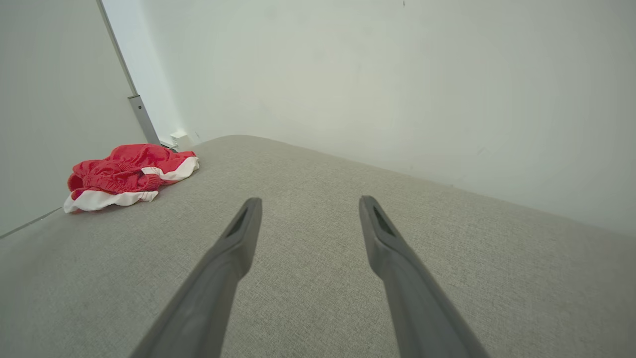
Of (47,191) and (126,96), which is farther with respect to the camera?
(126,96)

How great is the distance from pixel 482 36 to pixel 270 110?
53.8cm

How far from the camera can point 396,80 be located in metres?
0.486

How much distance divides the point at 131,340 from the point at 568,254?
42.4cm

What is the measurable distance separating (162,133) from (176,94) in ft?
0.680

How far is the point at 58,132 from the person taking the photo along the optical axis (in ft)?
2.596

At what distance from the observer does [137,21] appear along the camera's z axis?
0.901 metres

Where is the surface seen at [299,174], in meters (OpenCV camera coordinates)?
(-0.031, -0.036, 0.390)

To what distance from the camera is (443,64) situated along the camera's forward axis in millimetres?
428

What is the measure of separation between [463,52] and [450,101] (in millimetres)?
80

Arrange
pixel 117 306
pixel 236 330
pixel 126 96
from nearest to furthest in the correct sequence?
pixel 236 330, pixel 117 306, pixel 126 96

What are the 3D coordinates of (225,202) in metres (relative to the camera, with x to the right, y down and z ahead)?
(-0.129, 0.007, 0.337)

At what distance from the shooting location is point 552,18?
1.061ft

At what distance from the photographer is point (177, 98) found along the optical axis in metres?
1.011

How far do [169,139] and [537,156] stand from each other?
131.7 cm

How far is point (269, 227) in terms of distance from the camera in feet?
0.944

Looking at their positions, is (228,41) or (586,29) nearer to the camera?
(586,29)

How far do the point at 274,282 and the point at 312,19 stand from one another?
552 millimetres

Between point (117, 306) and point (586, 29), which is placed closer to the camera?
point (117, 306)

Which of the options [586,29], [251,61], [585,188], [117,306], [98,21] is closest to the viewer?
[117,306]

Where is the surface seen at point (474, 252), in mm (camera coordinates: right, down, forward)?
(158, 57, 246)

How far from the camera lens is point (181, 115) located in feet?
3.472

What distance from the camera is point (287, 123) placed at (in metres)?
0.713
